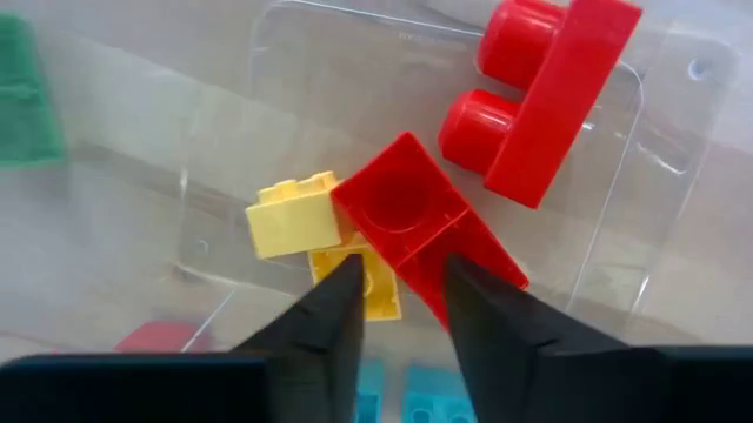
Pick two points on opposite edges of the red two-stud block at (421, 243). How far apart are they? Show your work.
Actual span ≈ 3.1 cm
Edge pixels: (392, 267), (469, 205)
Span in pixels = sqrt((469 - 392)^2 + (267 - 205)^2) = 99 px
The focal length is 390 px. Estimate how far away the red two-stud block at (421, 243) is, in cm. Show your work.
Depth = focal length * actual span / span in pixels = 390 * 3.1 / 99 = 12.2 cm
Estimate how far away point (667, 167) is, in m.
0.146
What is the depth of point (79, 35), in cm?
16.7
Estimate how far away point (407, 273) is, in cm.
11.9
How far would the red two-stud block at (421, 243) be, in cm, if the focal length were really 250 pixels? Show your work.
Depth = focal length * actual span / span in pixels = 250 * 3.1 / 99 = 7.8 cm
